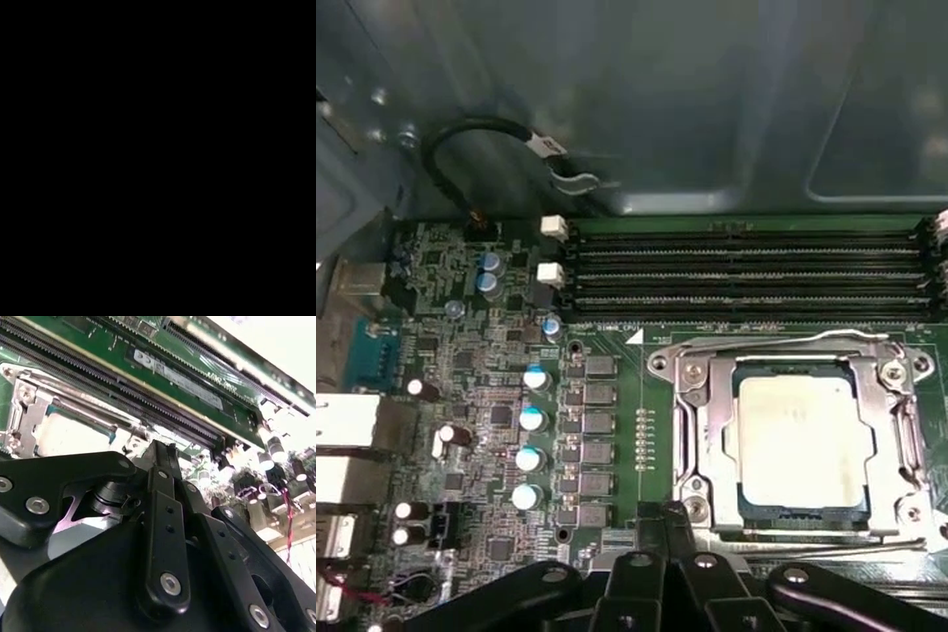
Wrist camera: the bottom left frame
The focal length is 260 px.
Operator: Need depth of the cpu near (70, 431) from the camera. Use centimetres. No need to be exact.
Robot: Around 16 cm.
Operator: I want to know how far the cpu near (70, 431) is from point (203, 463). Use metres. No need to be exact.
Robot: Close to 0.09 m.
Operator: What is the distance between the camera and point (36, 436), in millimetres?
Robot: It's about 160 mm away.
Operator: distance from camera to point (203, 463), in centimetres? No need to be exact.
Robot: Roughly 18 cm.
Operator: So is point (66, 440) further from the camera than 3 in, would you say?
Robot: yep
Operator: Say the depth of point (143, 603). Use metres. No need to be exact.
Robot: I'd estimate 0.06 m.
